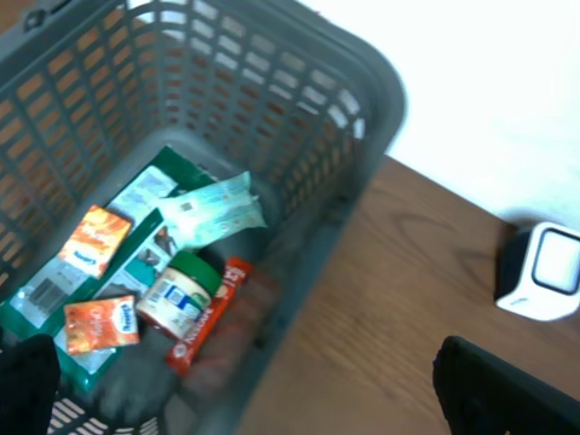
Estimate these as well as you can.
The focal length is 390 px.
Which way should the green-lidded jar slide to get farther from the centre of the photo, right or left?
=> Left
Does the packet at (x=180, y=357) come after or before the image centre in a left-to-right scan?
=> Before
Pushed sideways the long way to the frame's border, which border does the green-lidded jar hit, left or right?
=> Right
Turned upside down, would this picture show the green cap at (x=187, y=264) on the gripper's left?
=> No
